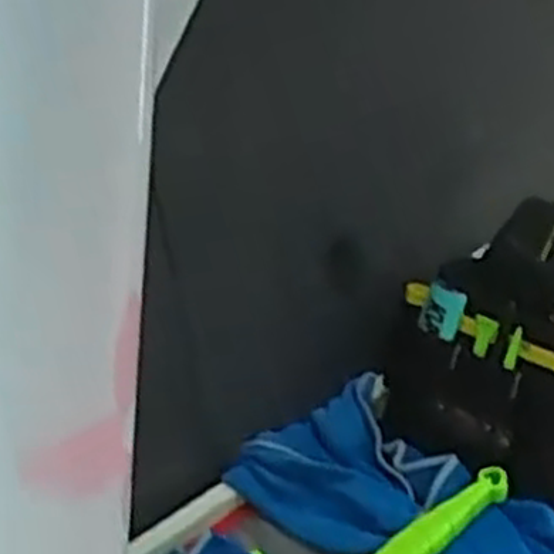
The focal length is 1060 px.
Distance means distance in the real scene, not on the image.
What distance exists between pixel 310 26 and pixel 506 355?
272 mm

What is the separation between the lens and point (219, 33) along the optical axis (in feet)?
2.35

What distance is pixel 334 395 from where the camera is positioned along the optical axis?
90.1 cm

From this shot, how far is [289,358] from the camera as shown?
0.89 metres

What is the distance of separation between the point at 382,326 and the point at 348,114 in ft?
0.59

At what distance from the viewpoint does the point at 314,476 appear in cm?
81.0

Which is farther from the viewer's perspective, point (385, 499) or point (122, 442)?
point (385, 499)

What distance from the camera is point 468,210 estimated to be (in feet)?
3.20

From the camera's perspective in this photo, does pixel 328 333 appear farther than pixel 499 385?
Yes

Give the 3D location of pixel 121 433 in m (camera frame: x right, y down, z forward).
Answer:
(-0.071, 0.071, 0.482)

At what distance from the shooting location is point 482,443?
783mm

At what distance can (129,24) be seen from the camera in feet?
2.07

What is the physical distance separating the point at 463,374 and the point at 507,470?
0.257 feet

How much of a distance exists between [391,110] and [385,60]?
0.196ft

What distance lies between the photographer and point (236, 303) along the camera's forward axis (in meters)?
0.87

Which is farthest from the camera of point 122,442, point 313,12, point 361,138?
point 361,138

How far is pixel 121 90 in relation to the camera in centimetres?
67.1

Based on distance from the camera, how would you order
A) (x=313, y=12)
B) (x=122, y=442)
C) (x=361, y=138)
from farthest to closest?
(x=361, y=138)
(x=313, y=12)
(x=122, y=442)

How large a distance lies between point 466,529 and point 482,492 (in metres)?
0.03

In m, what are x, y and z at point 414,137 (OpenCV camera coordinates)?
(0.114, -0.116, 0.884)

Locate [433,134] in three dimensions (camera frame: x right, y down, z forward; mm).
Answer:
(131, -119, 888)

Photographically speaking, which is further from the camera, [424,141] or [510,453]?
[424,141]

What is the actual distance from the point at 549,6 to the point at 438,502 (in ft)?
1.26
